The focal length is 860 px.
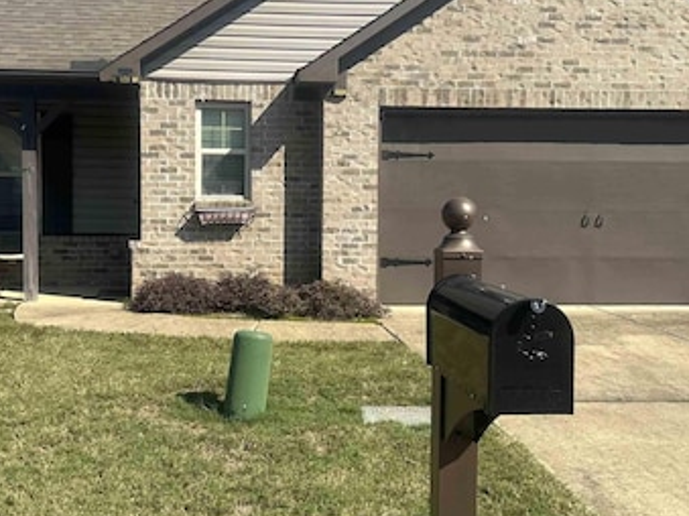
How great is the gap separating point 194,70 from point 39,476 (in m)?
7.77

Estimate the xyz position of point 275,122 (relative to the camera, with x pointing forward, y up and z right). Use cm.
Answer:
(1176, 186, -95)

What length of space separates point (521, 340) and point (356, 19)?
10.6 m

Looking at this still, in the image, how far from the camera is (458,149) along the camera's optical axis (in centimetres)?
1170

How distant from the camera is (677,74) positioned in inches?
457

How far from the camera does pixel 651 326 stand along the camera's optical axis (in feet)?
34.2

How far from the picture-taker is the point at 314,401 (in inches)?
257

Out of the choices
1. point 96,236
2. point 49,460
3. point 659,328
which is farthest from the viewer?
point 96,236

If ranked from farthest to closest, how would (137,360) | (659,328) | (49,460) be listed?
(659,328) → (137,360) → (49,460)

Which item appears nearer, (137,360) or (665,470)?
(665,470)

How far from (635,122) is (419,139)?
296 centimetres

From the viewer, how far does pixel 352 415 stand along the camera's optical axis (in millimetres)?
6160

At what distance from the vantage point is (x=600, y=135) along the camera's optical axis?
1186 cm

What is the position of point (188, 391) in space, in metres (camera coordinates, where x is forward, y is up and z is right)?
(6.74, -1.05, -1.24)

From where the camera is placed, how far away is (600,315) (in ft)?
36.5

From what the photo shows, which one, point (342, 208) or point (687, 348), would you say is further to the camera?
point (342, 208)

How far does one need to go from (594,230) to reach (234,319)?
509 cm

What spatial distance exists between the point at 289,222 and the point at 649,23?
5.44 m

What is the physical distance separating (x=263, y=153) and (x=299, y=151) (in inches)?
20.0

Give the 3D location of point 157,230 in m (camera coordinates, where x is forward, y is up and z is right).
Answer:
(11.57, 0.37, -2.54)

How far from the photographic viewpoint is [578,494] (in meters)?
4.77

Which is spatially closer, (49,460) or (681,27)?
(49,460)

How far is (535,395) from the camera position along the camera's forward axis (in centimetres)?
216
